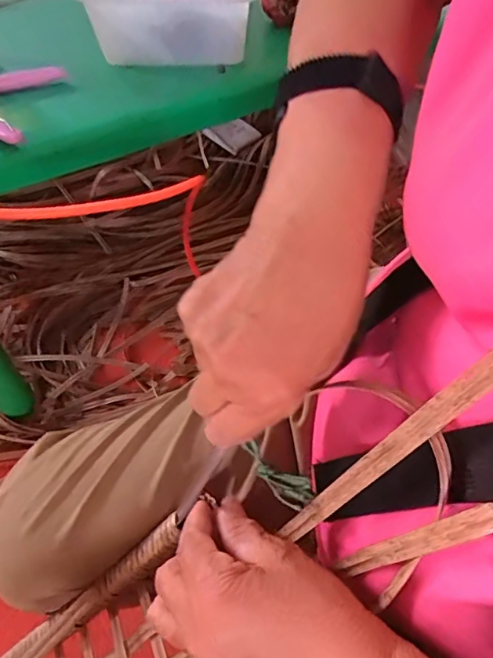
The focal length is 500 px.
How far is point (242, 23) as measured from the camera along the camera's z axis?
0.61m

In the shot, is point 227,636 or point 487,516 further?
point 227,636

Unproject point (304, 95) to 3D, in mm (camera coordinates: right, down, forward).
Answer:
(30, -115, 260)

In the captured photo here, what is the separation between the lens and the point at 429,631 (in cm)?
22.9

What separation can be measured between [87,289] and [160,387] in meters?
0.31

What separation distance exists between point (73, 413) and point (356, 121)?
753 millimetres

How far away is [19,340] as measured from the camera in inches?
39.25

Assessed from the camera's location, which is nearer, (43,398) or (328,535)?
(328,535)

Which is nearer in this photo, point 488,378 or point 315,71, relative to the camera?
point 488,378

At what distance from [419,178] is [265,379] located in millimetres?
112

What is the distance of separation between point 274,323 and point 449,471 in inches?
4.03

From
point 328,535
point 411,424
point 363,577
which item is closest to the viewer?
point 411,424

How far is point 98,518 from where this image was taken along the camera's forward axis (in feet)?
1.12

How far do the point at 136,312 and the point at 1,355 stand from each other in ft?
0.98

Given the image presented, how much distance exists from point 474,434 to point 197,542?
154 mm

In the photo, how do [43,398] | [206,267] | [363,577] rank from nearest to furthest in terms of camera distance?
[363,577], [43,398], [206,267]

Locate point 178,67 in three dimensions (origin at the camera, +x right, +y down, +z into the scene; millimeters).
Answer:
(-80, -315, 649)

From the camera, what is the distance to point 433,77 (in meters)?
0.21

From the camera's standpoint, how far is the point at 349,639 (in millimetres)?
213

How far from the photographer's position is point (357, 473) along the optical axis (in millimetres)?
238

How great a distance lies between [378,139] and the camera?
0.816 ft

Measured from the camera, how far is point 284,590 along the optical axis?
0.748 ft

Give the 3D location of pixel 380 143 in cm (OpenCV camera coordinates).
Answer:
(6.6, -8.9, 24.9)
